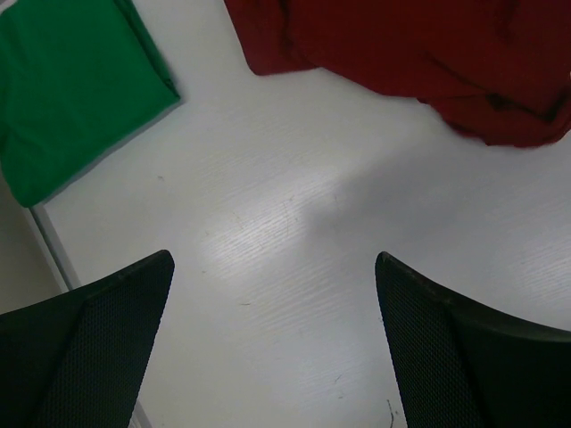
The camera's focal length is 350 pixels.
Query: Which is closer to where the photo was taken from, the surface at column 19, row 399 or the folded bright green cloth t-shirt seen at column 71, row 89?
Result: The surface at column 19, row 399.
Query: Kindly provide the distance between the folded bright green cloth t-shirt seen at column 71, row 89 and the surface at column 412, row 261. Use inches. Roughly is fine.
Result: 16 in.
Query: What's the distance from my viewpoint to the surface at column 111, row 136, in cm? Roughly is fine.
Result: 37 cm.
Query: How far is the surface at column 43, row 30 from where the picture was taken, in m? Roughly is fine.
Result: 0.38 m.
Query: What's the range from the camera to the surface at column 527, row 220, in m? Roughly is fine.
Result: 0.33 m.
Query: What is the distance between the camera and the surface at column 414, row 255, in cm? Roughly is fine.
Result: 35 cm.
